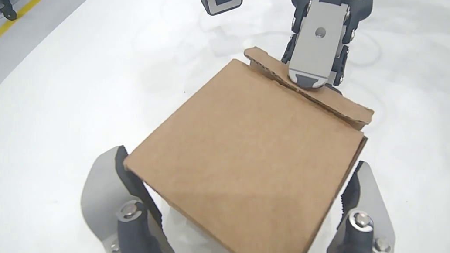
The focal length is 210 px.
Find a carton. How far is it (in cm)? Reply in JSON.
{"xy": [246, 164], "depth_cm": 9.3}
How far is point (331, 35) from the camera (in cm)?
10.7
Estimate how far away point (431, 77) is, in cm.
24.5
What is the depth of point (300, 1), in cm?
13.3
